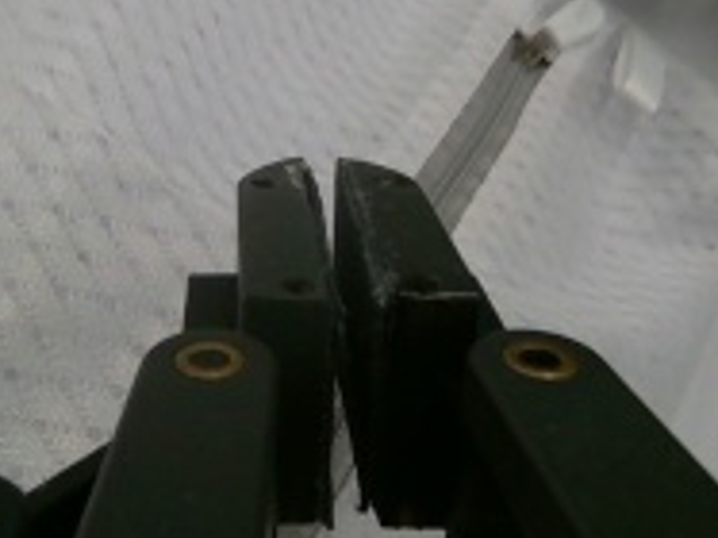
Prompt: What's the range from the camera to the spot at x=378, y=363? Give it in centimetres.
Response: Approximately 8.3 centimetres.

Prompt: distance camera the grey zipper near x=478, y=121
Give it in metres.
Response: Close to 0.206 metres.

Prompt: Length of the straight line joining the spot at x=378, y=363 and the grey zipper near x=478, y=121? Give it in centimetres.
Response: About 13.4 centimetres.

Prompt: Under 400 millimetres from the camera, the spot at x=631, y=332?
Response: yes

